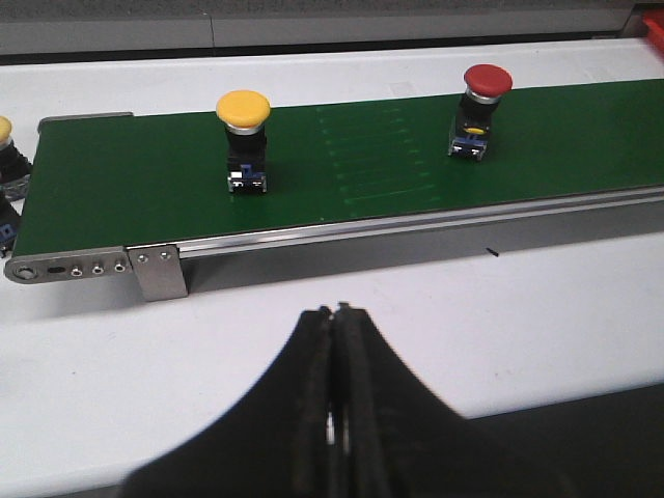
**Question:** Need to know if the spot at (x=260, y=157) is further from the camera than the spot at (x=615, y=227). Answer yes or no.
**Answer:** no

**Question:** Give an estimate of the distance between the spot at (x=260, y=157) and the spot at (x=575, y=296). No need to be exact.
**Answer:** 297 mm

**Question:** depth of the spot at (x=137, y=51)
No need to be exact.
**Answer:** 630 mm

